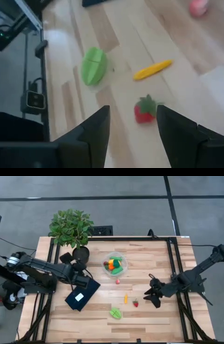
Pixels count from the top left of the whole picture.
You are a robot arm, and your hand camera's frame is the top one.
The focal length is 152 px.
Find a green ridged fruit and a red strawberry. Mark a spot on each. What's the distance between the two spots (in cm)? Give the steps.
Green ridged fruit: at (92, 65), depth ≈ 29.2 cm
Red strawberry: at (145, 112), depth ≈ 21.2 cm
Gap in the image plane ≈ 11.5 cm
Depth gap = 29.2 − 21.2 = 8.0 cm
Straight-line distance = √(gap in the image plane² + depth gap²) = √(11.5² + 8.0²) = 14.0 cm
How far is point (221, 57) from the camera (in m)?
0.21
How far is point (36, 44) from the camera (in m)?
0.53
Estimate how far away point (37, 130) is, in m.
0.37
